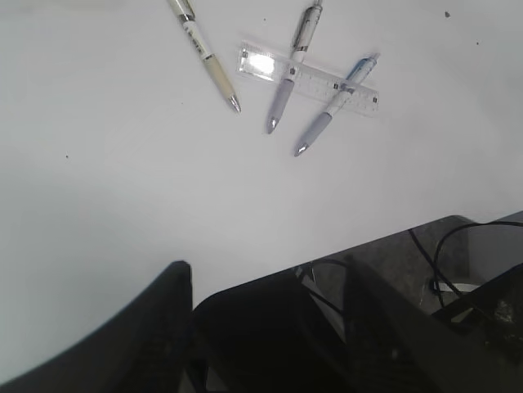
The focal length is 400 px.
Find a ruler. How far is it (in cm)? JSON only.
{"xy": [260, 65], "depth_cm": 38.7}
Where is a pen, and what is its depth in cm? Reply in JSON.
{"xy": [189, 24], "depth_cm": 35.2}
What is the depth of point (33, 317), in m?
0.32
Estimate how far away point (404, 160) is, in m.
0.46
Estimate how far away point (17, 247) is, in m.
0.31
